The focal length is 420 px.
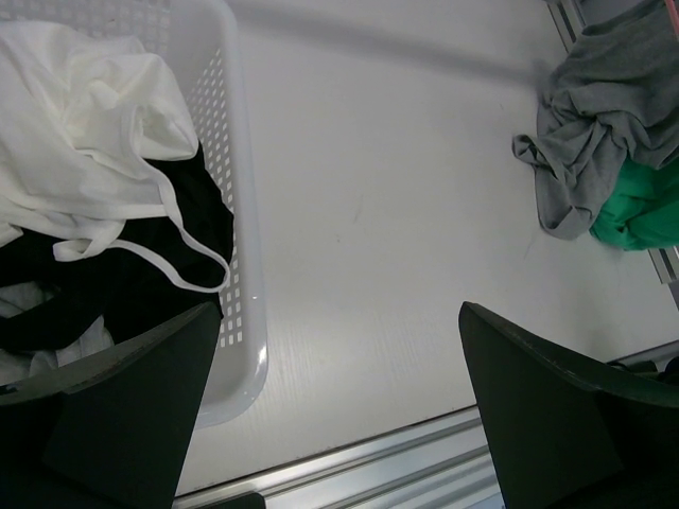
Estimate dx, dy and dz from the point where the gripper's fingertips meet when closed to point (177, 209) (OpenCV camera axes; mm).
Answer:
(-101, -49, 111)

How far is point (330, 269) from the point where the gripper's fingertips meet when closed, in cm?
29.1

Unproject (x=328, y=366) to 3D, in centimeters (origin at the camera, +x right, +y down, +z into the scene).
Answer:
(-1.3, 10.3, 40.8)

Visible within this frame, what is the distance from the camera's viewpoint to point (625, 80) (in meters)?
0.65

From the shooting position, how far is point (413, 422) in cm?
43.0

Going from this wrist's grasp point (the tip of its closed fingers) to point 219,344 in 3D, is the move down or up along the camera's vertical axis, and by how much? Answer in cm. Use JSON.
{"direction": "down", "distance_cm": 4.5}

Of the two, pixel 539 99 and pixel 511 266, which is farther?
pixel 539 99

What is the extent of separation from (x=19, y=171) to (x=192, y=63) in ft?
0.67

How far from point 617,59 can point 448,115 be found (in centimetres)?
30.2

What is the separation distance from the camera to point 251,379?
267mm

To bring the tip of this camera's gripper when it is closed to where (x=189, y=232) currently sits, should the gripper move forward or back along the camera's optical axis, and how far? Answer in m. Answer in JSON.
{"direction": "forward", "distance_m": 0.118}

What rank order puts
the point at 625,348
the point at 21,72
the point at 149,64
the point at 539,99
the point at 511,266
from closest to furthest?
1. the point at 21,72
2. the point at 149,64
3. the point at 511,266
4. the point at 625,348
5. the point at 539,99

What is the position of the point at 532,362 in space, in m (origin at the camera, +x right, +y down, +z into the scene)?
(0.043, 0.023, 0.093)

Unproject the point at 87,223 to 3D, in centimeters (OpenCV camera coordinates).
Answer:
(-14.8, -2.2, 24.1)

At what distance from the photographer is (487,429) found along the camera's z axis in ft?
0.40

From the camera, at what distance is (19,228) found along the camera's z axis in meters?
0.24

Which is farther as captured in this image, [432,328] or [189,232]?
[432,328]

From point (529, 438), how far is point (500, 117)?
65.5 centimetres

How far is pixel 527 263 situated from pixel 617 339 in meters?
0.20

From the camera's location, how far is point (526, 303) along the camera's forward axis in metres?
0.56

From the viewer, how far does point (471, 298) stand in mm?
516

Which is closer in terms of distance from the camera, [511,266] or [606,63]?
[511,266]

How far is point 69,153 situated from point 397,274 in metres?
0.34

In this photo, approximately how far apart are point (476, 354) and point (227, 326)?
21.2cm

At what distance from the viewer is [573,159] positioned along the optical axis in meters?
0.65

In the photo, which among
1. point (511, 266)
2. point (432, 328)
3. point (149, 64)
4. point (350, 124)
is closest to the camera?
point (149, 64)

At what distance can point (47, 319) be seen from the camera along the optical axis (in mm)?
226
